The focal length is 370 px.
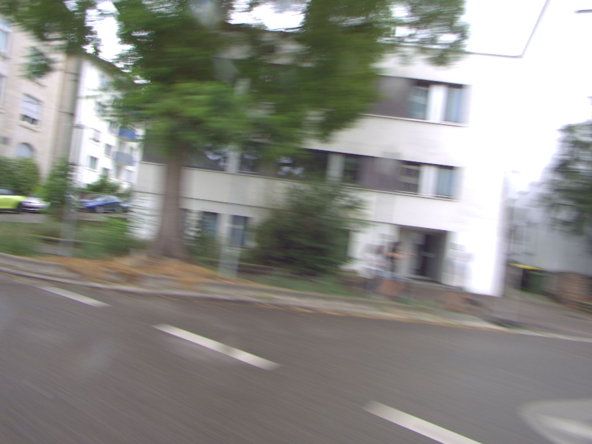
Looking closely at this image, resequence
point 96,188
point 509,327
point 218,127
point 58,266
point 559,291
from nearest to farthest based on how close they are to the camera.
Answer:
point 218,127 < point 58,266 < point 509,327 < point 559,291 < point 96,188

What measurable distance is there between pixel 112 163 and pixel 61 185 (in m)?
29.0

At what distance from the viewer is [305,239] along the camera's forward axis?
1186 centimetres

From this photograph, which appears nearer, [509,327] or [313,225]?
[509,327]

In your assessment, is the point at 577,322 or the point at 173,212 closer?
the point at 173,212

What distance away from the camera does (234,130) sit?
611cm

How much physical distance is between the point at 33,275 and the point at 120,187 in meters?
35.3

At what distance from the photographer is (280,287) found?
8918 millimetres

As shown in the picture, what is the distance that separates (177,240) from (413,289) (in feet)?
32.8

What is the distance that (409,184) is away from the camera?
18682mm

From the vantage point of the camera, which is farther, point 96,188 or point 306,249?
point 96,188

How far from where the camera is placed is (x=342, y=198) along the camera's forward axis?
13.0 m

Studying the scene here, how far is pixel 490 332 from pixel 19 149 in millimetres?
34833

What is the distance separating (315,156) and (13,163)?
21986 mm

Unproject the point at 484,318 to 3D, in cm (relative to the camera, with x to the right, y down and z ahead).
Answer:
(526, 258, 1007)

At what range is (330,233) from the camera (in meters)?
11.5

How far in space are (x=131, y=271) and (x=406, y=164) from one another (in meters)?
12.3

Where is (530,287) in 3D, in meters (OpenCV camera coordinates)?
(12.19, 3.27, 18.71)

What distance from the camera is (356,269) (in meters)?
15.6

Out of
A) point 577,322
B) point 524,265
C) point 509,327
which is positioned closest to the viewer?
point 509,327

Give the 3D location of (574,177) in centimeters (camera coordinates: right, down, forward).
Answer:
(1170, -182, 1526)

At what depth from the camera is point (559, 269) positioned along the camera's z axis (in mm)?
18096

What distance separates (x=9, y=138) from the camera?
2689 cm
